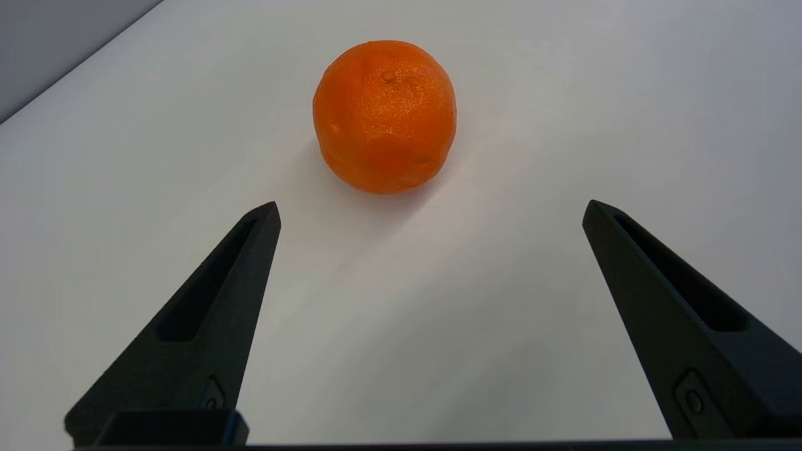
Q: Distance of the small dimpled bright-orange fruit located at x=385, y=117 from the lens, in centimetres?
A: 17.9 centimetres
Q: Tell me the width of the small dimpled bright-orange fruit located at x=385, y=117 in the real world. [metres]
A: 0.069 metres
